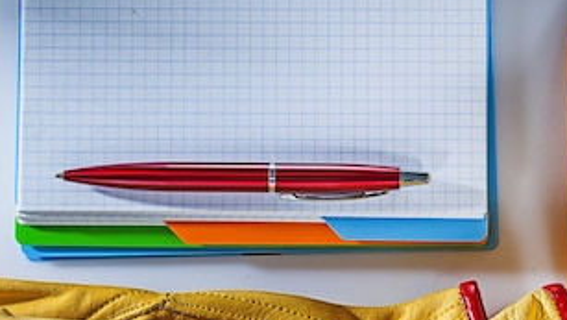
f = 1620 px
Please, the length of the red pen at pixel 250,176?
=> roughly 5 inches
